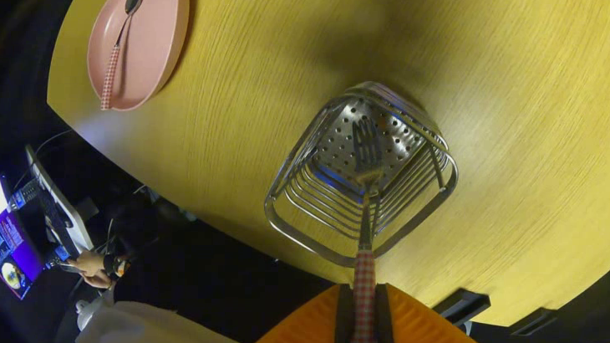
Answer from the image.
(1) Is the fork at pixel (364,263) less than 10 inches from the camera?
Solution: yes
(2) Depth estimate for the yellow wooden table at pixel (534,122), please. Answer in inches. Use a full sentence.
Solution: By my estimate, the yellow wooden table at pixel (534,122) is 6.3 inches from the camera.
(3) I'd like the distance from the camera to pixel (188,176). Answer in inches. Use a full sentence.
Solution: By my estimate, pixel (188,176) is 12.3 inches from the camera.
